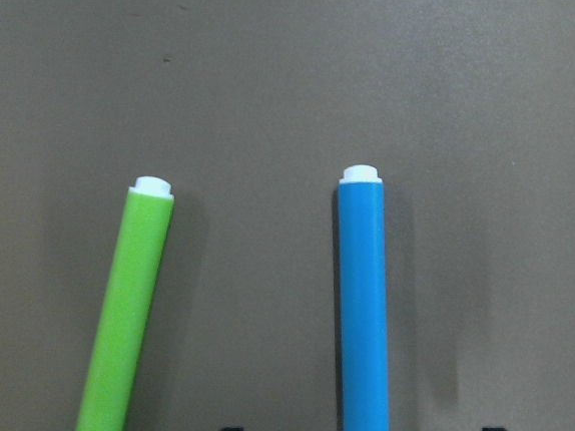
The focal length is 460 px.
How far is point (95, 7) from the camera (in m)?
0.177
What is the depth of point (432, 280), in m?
0.169
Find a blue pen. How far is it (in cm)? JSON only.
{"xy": [363, 301], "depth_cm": 15.6}
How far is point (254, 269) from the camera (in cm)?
17.0
